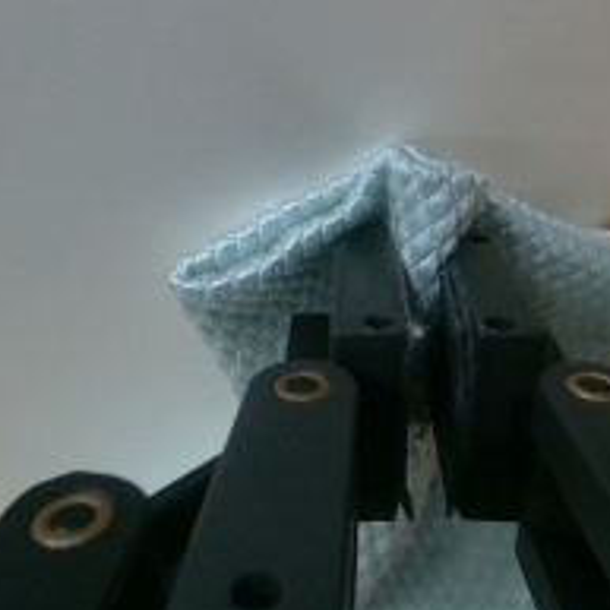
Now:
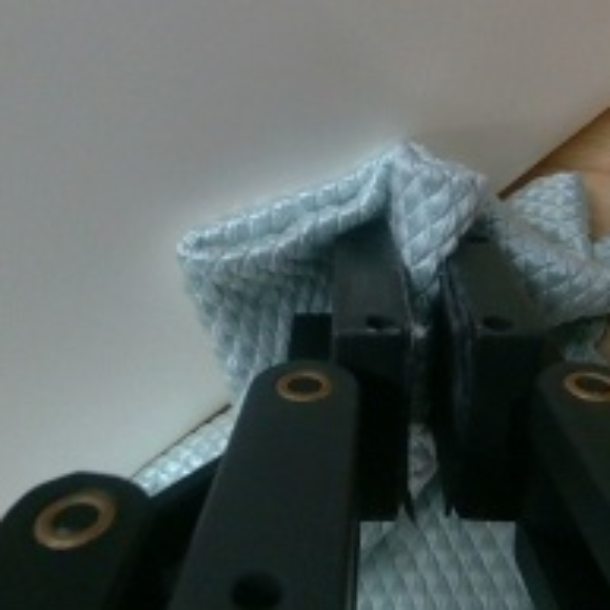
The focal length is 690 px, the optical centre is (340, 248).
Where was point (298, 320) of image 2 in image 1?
on the gripper
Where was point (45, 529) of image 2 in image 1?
on the gripper
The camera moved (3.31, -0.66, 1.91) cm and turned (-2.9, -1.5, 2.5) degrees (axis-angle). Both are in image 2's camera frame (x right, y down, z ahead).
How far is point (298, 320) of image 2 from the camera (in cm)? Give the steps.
Match in image 1: it moves with the camera, so can't triangulate
Depth ≈ 9.5 cm
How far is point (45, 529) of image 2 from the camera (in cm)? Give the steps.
Match in image 1: it moves with the camera, so can't triangulate
Depth ≈ 5.7 cm
